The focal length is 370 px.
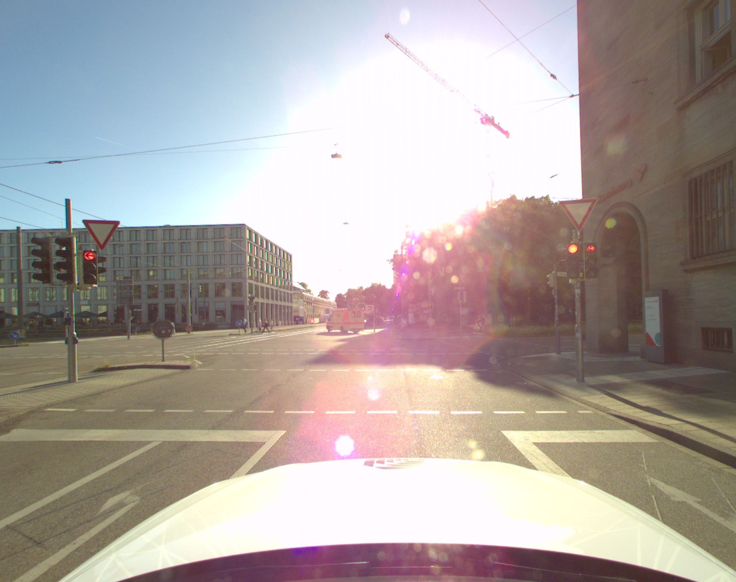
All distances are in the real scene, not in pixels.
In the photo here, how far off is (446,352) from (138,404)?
12.2 metres

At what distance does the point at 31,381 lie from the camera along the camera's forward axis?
1040cm

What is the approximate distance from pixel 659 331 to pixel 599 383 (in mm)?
3356

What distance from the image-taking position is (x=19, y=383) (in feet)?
32.7

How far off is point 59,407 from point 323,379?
5.10 m

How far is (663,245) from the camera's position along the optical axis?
9864 millimetres

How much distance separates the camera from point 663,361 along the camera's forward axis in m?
9.29

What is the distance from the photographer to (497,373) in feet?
33.6

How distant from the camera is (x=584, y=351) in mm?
13871

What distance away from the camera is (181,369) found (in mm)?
11441

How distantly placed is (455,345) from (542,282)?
26660 mm

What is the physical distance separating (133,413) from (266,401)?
213cm

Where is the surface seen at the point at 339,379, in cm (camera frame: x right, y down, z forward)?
(-70, 225, 951)

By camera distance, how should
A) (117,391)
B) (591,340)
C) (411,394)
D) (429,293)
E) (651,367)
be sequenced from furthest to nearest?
(429,293) > (591,340) > (651,367) > (117,391) > (411,394)

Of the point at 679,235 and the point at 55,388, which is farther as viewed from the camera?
the point at 679,235

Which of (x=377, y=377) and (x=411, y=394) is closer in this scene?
(x=411, y=394)

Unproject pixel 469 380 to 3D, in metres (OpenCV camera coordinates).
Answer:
(2.58, 2.22, 9.11)

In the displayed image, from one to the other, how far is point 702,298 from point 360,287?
71.9m

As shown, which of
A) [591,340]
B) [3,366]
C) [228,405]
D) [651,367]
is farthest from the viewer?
[3,366]

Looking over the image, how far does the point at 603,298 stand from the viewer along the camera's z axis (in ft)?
42.8

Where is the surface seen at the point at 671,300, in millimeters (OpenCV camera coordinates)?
(8144, 246, 9504)

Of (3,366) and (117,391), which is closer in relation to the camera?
(117,391)

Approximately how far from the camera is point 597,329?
13.1 metres
